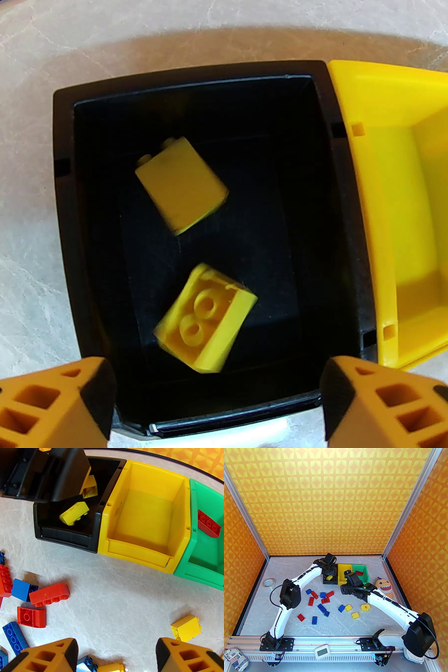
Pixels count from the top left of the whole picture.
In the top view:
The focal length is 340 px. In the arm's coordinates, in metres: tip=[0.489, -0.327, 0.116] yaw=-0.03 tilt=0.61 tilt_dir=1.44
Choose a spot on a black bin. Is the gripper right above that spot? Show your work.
Black bin: at (64, 218)
Spot straight below the gripper: (183, 314)
Offset right in the image ≈ -0.047 m
Offset up in the image ≈ 0.045 m
Image right, in the arm's axes = (cos(yaw), sin(yaw)) = (cos(-0.03), sin(-0.03)) = (1.000, -0.030)
Image up, in the arm's axes = (-sin(yaw), cos(yaw)) = (0.030, 1.000)
Move = offset right × image right + offset up × image up = -0.047 × (1.000, -0.030) + 0.045 × (0.030, 1.000) = (-0.046, 0.046) m
New position = tip + move = (0.489, -0.327) + (-0.046, 0.046) = (0.443, -0.281) m
Distance to move = √((-0.046)² + 0.046²) = 0.065 m
Lined up (within 0.02 m)? 0.065 ≥ 0.02, so no
